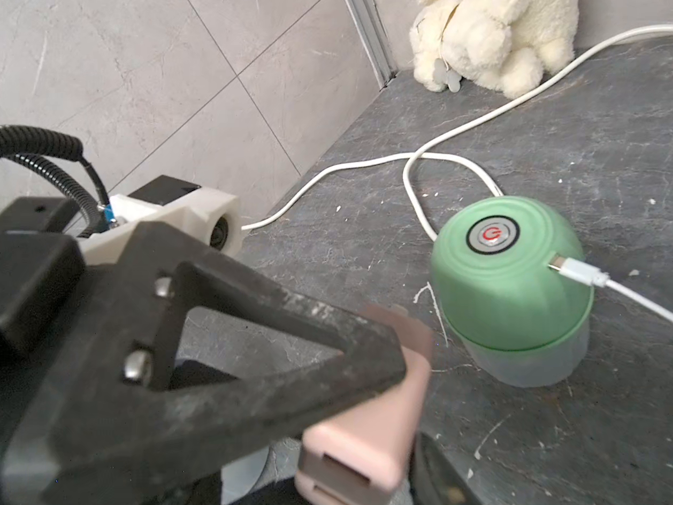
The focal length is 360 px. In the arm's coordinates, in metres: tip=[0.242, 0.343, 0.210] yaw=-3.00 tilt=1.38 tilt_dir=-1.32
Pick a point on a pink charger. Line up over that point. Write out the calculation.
Pink charger: at (356, 449)
Where the gripper would land: (320, 448)
Gap right in the image ≈ 0.013 m
Gap up in the image ≈ -0.005 m
Image right, in the arm's axes = (cos(yaw), sin(yaw)) = (cos(-3.00), sin(-3.00)) = (-0.990, -0.141)
Image up, in the arm's axes = (-sin(yaw), cos(yaw)) = (0.141, -0.990)
Move = gap right × image right + gap up × image up = 0.013 × (-0.990, -0.141) + (-0.005) × (0.141, -0.990) = (-0.014, 0.003) m
New position = tip + move = (0.242, 0.343) + (-0.014, 0.003) = (0.228, 0.346) m
Length of the move = √((-0.014)² + 0.003²) = 0.014 m
Lined up to begin with (within 0.02 m)? 0.014 < 0.02, so yes
